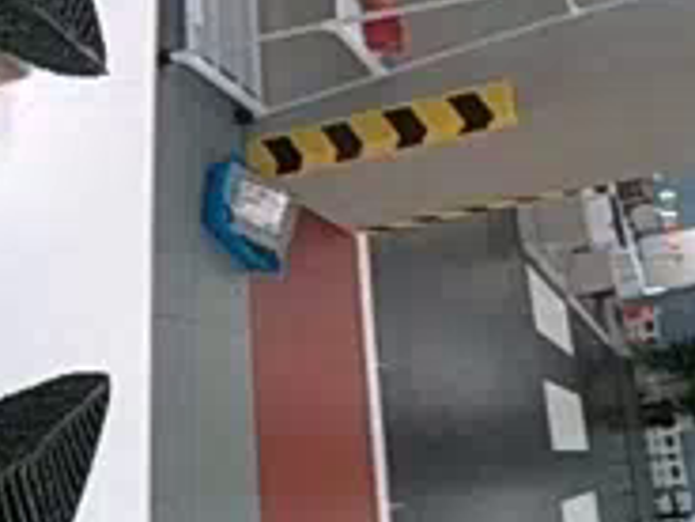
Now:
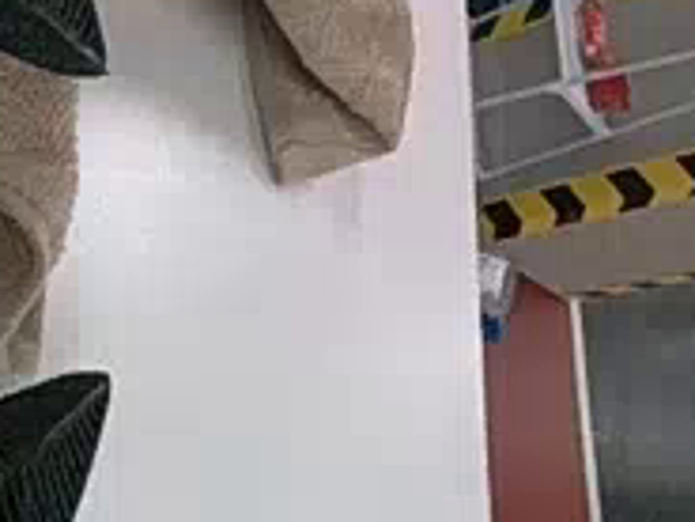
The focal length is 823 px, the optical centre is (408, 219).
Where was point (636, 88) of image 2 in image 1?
[409, 30]
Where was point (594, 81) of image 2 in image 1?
[370, 21]
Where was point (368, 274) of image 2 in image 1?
[13, 188]
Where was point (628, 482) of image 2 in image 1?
[410, 408]
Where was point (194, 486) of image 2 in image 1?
out of view
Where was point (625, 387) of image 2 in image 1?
[411, 317]
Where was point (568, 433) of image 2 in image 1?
[352, 360]
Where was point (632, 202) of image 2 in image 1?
[407, 139]
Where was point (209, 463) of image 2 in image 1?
out of view
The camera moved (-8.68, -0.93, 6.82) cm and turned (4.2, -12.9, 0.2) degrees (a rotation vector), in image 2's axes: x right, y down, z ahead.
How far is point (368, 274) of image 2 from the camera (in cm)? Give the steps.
In image 1: (13, 188)
Lens distortion: small
Without the rotation = (13, 188) rotated by (-4.2, 12.9, -0.2) degrees = (222, 250)
Parallax in x = 222 - 368 = -146 px
Pixels from centre = 222 - 408 = -186 px
Depth = (focal length * move right - pixels from centre * move ahead) / parallax = (823 * (-8.68) - (-186) * 6.82) / (-146) = (-7143.64 - (-1268.52)) / (-146) = -5875.12 / (-146) = 40.2 cm
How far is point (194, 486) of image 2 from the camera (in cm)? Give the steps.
In image 1: out of view, so can't triangulate
Depth ≈ 26.7 cm
